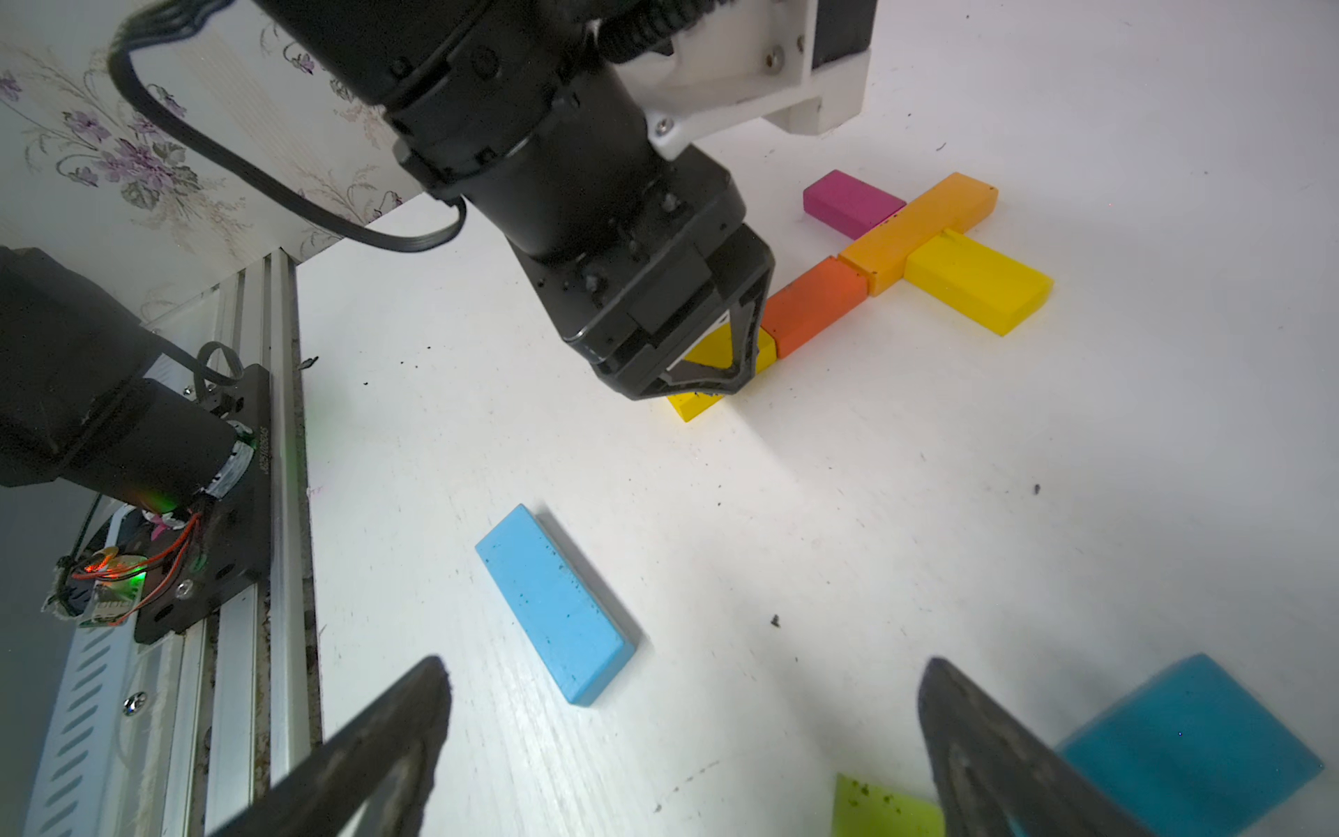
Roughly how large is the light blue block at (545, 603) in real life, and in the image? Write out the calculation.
Actual span ~ 8.6 cm
Endpoints: (490, 531), (608, 683)
Apparent span = sqrt((608 - 490)**2 + (683 - 531)**2) = 192 px
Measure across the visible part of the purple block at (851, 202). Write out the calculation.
Actual span ~ 3.5 cm
Endpoints: (839, 231), (862, 181)
Apparent span = sqrt((862 - 839)**2 + (231 - 181)**2) = 55 px
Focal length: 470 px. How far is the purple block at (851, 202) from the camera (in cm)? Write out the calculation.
Depth = focal length * actual span / apparent span = 470 * 3.5 / 55 = 29.9 cm
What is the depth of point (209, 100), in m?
0.428
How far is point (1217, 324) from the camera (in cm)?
20.4
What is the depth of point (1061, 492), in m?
0.184
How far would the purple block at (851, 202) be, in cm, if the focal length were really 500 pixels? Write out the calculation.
Depth = focal length * actual span / apparent span = 500 * 3.5 / 55 = 31.8 cm
